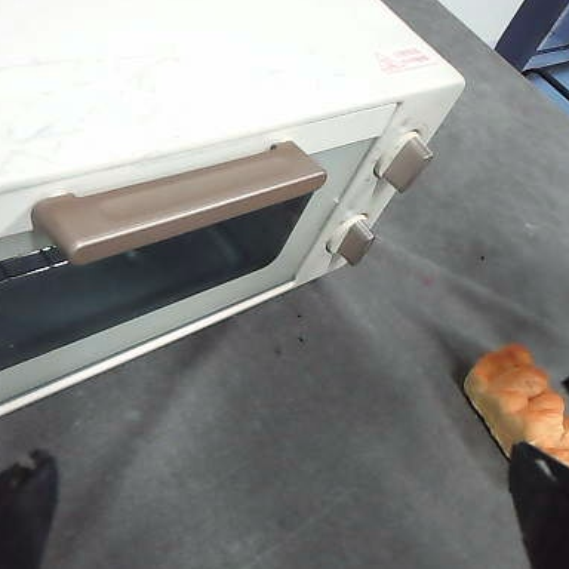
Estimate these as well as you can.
Would it be wrong to say the handle is in the left half of the picture?
1: yes
2: no
2
A stop to keep the handle from being shoved away by the gripper should go on which side of the handle, right or left, in the camera's view?
1: right
2: left
2
